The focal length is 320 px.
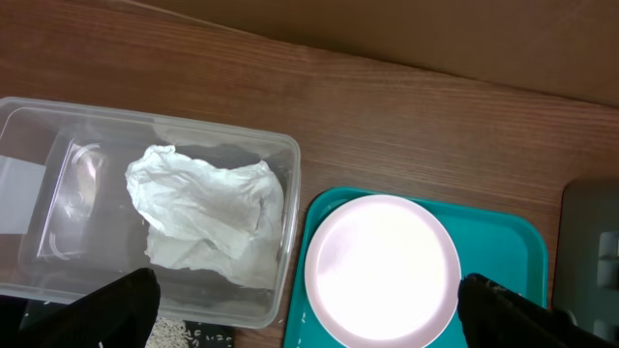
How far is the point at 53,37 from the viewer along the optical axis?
0.448 metres

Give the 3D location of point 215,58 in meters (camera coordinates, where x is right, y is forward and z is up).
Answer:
(-0.136, 0.446, 0.166)

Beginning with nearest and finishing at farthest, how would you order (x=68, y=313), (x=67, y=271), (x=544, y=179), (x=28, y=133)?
(x=68, y=313) < (x=28, y=133) < (x=67, y=271) < (x=544, y=179)

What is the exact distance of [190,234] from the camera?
35.8 centimetres

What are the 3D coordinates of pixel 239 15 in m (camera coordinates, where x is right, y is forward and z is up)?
(-0.096, 0.422, 0.215)

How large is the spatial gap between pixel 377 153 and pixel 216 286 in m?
0.268

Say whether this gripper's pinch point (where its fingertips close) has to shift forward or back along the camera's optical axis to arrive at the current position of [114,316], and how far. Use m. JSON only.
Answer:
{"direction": "back", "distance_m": 0.021}

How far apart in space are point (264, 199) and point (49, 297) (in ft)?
0.736

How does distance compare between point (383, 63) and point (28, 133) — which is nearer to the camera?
point (28, 133)

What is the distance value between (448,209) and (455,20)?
22.3cm

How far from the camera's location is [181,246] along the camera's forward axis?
37.4 cm

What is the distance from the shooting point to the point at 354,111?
43.6cm

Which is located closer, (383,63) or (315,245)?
(315,245)

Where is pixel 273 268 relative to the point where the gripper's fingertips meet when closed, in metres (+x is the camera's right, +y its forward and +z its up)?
(-0.044, 0.286, -0.079)

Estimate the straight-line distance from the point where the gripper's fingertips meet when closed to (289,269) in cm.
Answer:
31.0

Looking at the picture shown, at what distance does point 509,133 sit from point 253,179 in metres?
0.357

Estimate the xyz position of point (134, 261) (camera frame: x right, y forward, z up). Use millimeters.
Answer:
(-217, 387, -107)

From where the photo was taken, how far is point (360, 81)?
0.444 meters

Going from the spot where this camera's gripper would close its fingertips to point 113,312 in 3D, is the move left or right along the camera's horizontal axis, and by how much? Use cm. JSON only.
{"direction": "left", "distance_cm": 4.6}

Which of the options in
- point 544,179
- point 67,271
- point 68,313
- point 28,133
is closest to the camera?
point 68,313

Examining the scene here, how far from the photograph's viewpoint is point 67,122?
1.150 feet

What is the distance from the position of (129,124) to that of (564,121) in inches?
22.41

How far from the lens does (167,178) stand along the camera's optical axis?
36.1 cm

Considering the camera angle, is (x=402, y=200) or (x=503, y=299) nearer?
(x=503, y=299)

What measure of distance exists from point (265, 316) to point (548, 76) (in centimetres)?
45.3

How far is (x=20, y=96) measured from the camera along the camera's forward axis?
0.430 m

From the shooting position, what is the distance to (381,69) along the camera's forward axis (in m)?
0.448
